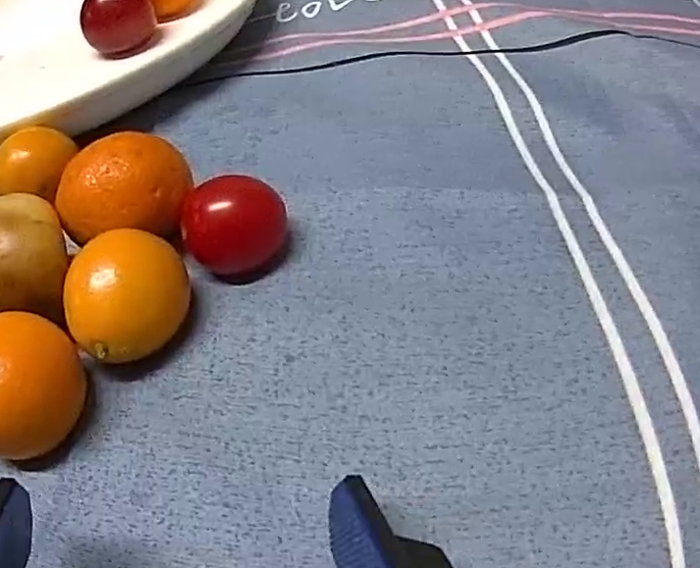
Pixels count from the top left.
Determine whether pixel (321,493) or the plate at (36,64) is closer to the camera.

Pixel (321,493).

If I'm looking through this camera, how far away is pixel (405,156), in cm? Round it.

Around 21 cm.

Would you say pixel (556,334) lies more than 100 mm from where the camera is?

Yes.

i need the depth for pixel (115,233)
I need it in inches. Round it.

Around 6 in.

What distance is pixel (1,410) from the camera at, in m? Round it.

Around 0.12 m.

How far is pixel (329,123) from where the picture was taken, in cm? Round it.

Around 23 cm.

